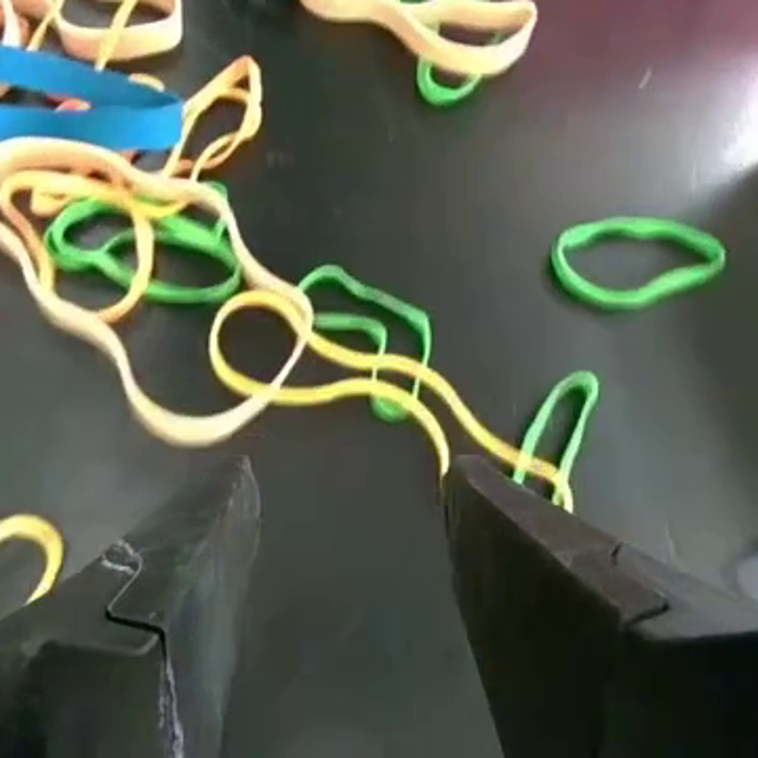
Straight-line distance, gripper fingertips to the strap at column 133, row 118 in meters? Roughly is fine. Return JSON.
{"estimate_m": 0.20}
